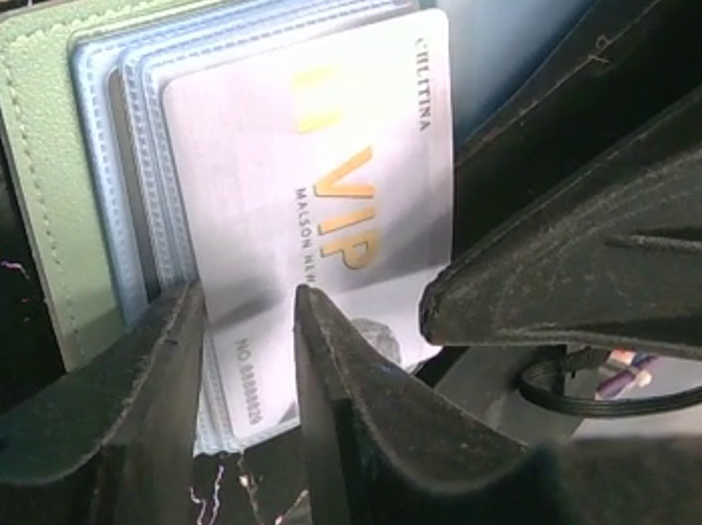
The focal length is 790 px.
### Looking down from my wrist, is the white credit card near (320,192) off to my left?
No

